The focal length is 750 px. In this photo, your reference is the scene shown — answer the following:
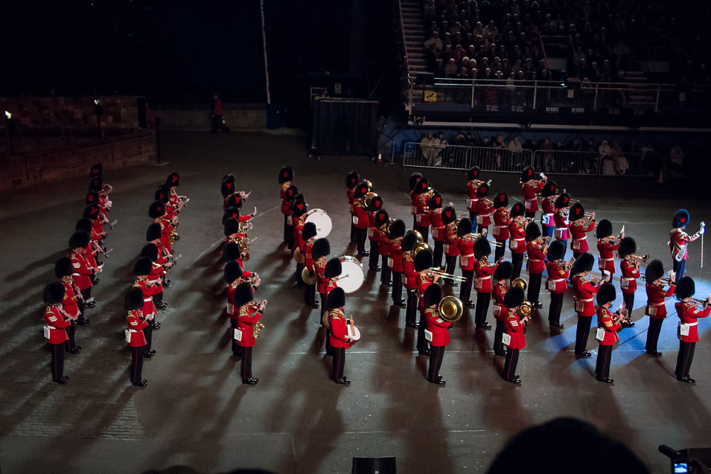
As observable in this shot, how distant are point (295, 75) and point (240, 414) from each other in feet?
62.3

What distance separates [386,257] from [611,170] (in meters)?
10.9

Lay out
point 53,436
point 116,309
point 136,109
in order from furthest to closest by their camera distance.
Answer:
1. point 136,109
2. point 116,309
3. point 53,436

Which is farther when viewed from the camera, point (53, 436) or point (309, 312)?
point (309, 312)

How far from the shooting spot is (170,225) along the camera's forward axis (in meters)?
12.5

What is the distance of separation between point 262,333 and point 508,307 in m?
3.70

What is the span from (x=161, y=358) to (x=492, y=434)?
4.51 m

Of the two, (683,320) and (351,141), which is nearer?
(683,320)

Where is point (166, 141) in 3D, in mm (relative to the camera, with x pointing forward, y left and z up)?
(23532, 5926, 2986)

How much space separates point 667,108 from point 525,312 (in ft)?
43.8

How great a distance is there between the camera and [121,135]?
828 inches

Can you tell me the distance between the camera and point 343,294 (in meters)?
9.23

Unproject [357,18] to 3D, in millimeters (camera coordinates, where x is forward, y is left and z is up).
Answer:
(25155, -77, 7349)

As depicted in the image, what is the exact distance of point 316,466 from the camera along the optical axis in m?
7.97

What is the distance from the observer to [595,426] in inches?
351

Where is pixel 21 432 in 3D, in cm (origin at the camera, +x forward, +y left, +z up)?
(837, 373, -218)

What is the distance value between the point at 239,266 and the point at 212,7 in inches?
717

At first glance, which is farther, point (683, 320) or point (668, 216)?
point (668, 216)

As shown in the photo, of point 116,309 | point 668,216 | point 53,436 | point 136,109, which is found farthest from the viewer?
point 136,109

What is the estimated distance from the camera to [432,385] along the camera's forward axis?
968cm

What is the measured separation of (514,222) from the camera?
12.5 meters

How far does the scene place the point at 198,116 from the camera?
2505 centimetres

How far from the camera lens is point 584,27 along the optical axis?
898 inches
